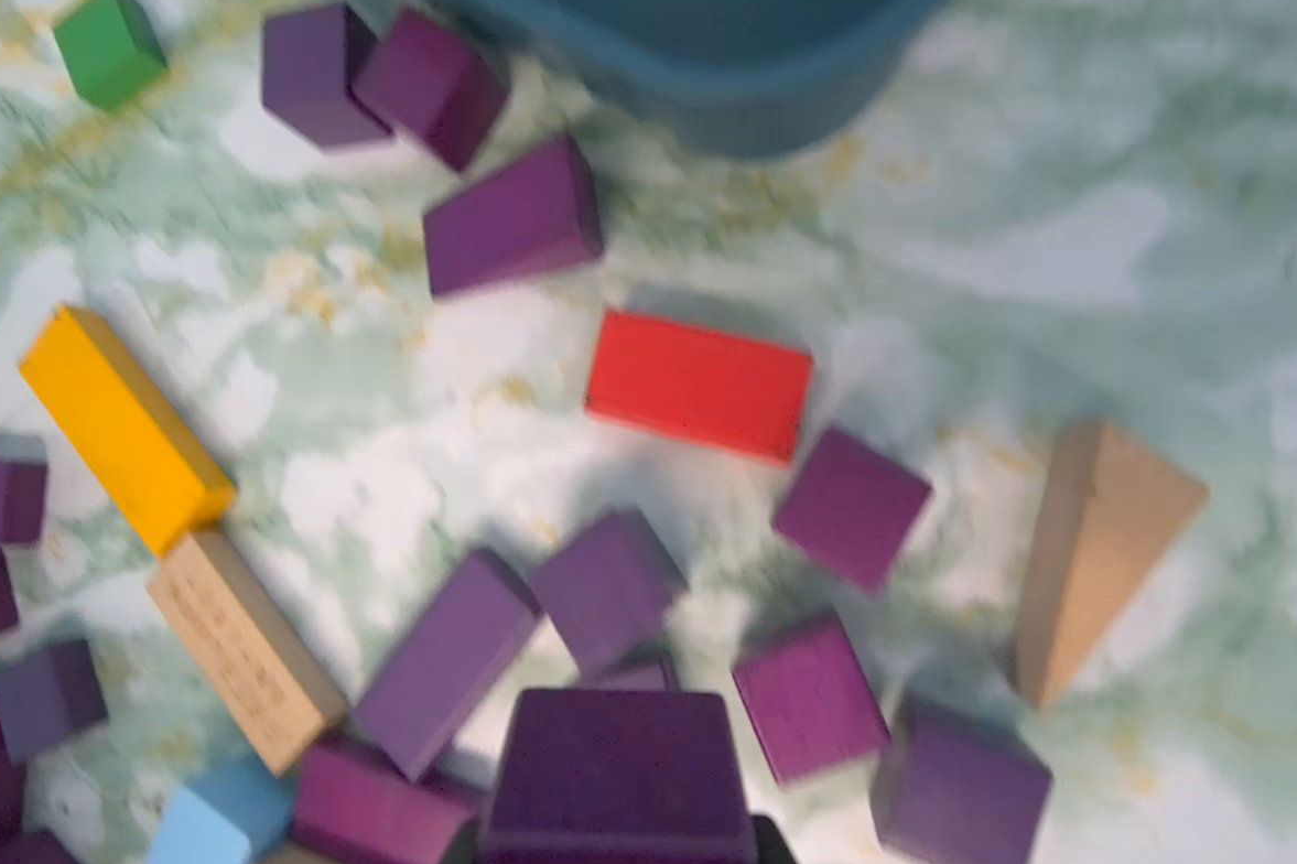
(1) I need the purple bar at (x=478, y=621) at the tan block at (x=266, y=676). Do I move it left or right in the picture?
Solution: left
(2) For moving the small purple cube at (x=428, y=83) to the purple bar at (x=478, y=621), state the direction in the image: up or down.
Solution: down
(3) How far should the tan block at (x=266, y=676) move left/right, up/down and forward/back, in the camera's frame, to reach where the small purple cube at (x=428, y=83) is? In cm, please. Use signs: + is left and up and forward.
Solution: (-5, +16, -1)
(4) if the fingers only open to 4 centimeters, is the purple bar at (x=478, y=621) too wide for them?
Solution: no
